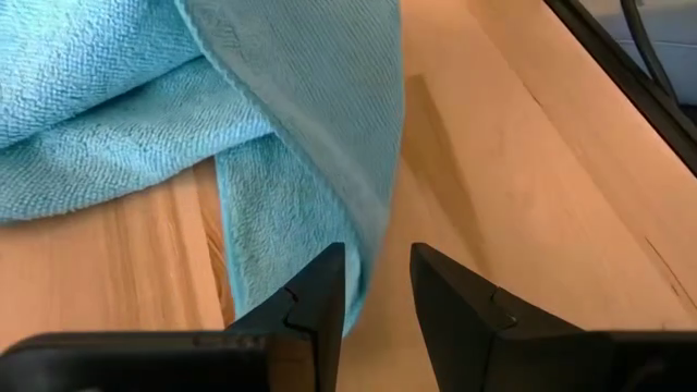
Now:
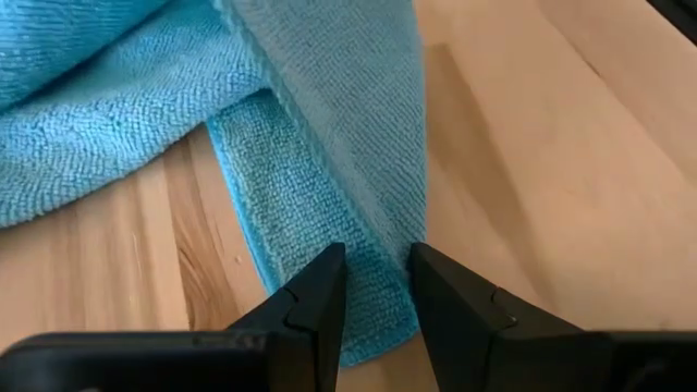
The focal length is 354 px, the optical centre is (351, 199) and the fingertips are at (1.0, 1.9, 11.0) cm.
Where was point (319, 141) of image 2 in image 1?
[320, 169]
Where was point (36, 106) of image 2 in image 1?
[84, 123]
